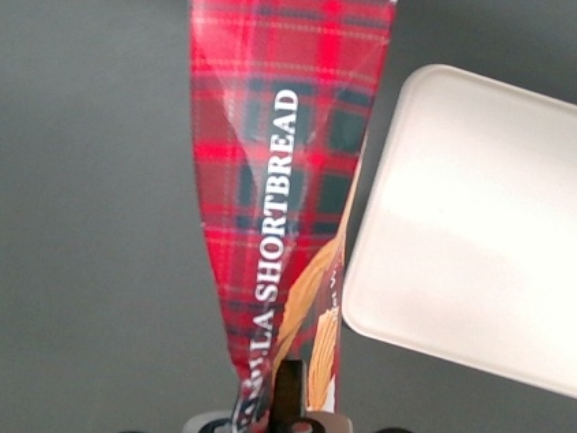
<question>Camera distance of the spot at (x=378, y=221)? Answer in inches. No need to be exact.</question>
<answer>20</answer>
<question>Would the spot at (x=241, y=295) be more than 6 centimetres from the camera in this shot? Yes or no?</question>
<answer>yes</answer>
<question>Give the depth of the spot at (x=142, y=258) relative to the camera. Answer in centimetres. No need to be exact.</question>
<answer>52</answer>
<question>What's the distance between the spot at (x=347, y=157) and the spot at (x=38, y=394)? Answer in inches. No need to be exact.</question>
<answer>22</answer>
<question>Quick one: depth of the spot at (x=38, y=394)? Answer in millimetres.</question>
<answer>545</answer>
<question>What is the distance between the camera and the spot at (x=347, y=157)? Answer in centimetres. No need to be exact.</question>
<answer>10</answer>
